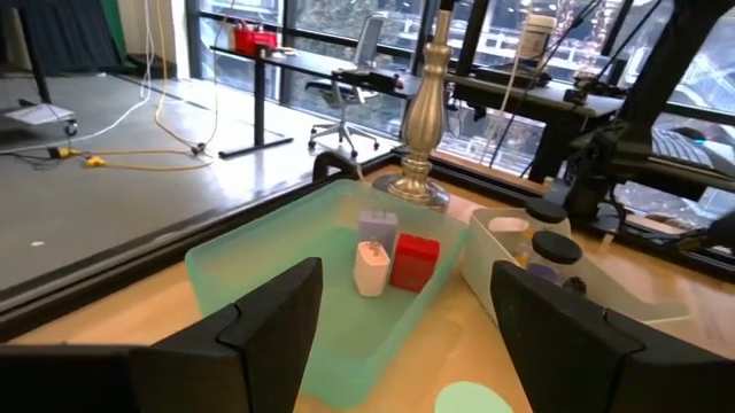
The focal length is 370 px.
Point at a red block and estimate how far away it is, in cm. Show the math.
Location: (417, 250)
Opposite edges: (407, 289), (420, 238)
Span in the image = sqrt((420 - 407)**2 + (289 - 238)**2) = 53 px
Physical span ~ 6.0 cm
Distance from the camera = focal length * physical span / span in the image = 370 * 6.0 / 53 = 41.9 cm
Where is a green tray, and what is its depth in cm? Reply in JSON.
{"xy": [310, 228], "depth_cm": 45.3}
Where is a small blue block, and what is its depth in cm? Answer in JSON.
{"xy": [379, 223], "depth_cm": 43.3}
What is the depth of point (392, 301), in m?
0.399
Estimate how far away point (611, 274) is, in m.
0.519
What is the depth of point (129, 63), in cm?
433.0
